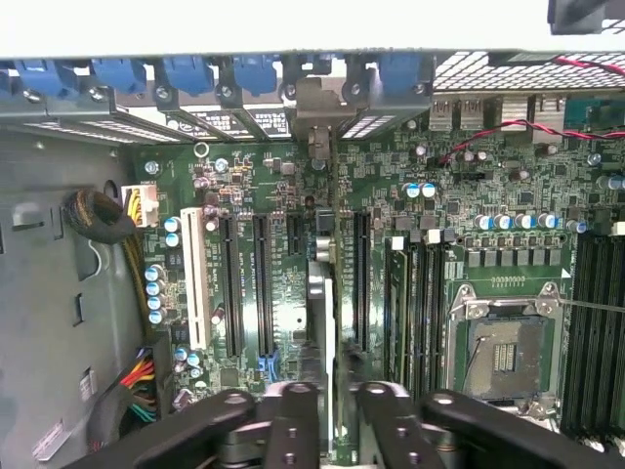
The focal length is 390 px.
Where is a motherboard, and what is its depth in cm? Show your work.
Position in the image: (450, 258)
Endpoints: (152, 312), (574, 281)
Apparent size = √((574 - 152)² + (312 - 281)²) = 423 px
Actual size ≈ 26.9 cm
Depth = focal length × actual size / apparent size = 390 × 26.9 / 423 = 24.8 cm
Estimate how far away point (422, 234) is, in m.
0.230
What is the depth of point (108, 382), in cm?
20.8
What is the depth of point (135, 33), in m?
0.079
